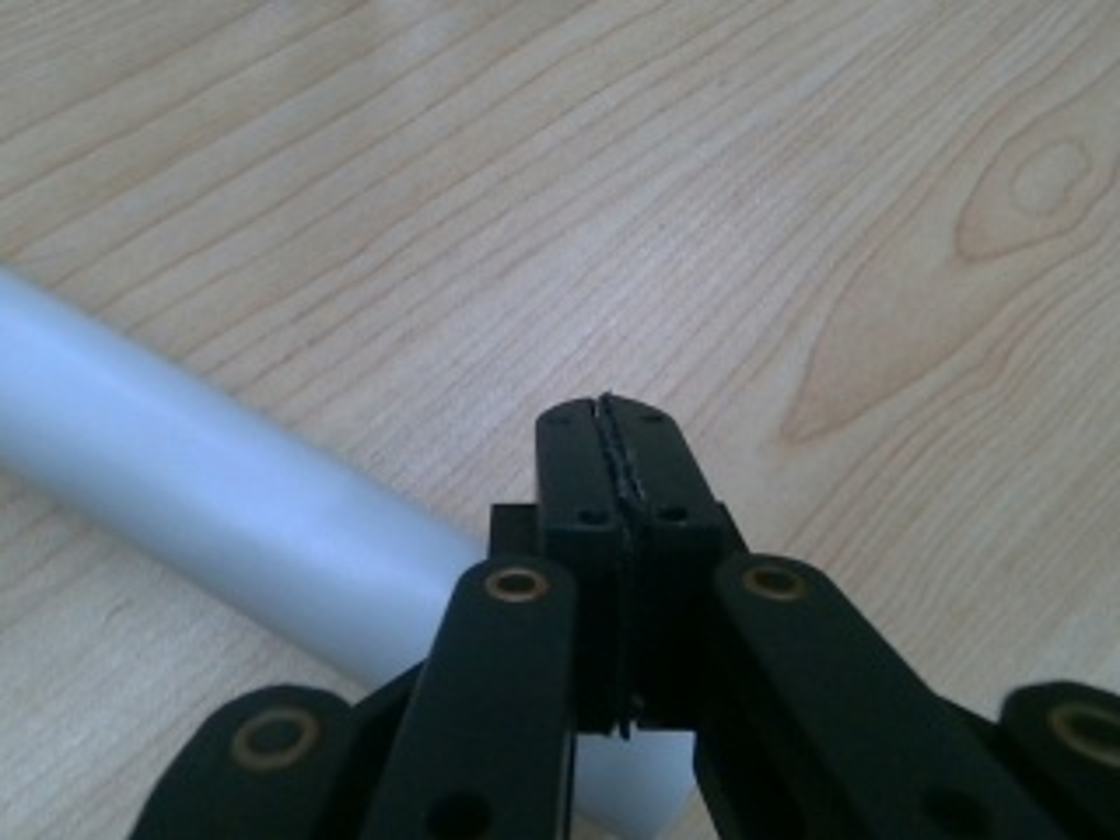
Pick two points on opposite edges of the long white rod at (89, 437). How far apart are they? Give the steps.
Actual span ~ 2.5 cm
Endpoints: (57, 494), (141, 348)
Span in the image = sqrt((141 - 57)**2 + (494 - 348)**2) = 168 px
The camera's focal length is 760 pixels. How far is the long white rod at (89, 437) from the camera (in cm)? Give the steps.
Depth = focal length * actual span / span in the image = 760 * 2.5 / 168 = 11.3 cm
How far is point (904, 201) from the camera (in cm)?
15.3
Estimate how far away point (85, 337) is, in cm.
11.6
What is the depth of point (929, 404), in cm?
14.0
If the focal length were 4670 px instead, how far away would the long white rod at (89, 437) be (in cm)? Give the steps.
Depth = focal length * actual span / span in the image = 4670 * 2.5 / 168 = 69.5 cm
